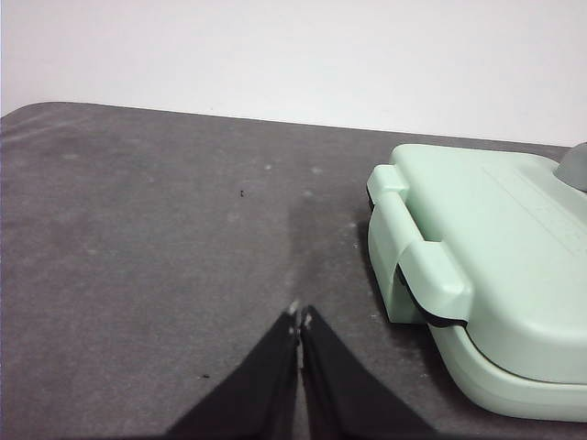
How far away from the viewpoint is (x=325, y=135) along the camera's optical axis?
0.67m

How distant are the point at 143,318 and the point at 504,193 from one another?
28.0cm

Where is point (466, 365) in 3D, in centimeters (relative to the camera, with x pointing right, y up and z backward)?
(8.9, -7.8, -22.5)

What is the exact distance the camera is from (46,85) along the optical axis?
25.64 inches

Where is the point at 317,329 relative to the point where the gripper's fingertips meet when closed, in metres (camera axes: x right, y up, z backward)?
(0.003, 0.003, 0.021)

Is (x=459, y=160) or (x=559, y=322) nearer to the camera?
(x=559, y=322)

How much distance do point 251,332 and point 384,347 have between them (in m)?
0.09

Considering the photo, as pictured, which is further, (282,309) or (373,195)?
(373,195)

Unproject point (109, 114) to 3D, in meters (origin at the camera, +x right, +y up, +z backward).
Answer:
(-0.296, 0.166, -0.650)

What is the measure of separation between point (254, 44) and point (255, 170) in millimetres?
239

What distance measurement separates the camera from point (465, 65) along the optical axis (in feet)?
2.23

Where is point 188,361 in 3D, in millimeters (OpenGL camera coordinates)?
(-70, -89, -262)

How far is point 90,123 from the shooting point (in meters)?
0.60

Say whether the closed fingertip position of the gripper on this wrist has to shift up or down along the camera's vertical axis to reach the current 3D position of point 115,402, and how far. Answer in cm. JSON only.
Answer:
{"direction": "down", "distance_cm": 7.2}

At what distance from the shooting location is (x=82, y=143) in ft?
1.75

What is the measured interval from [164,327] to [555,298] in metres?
0.23

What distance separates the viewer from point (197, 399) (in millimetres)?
241

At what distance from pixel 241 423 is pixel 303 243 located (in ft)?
1.06

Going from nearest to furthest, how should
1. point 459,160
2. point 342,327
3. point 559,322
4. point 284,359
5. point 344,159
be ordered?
point 284,359
point 559,322
point 342,327
point 459,160
point 344,159

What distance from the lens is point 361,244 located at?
40.2 cm

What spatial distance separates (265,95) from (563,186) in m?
0.47

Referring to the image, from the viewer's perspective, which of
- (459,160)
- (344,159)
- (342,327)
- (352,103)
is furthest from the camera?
(352,103)

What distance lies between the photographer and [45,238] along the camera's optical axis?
35.4 cm

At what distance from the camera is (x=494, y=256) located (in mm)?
241

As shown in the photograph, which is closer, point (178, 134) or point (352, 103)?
point (178, 134)

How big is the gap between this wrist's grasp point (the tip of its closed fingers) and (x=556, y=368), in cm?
14.8

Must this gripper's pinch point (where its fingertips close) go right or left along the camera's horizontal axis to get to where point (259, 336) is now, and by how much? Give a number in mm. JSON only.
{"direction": "left", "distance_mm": 29}
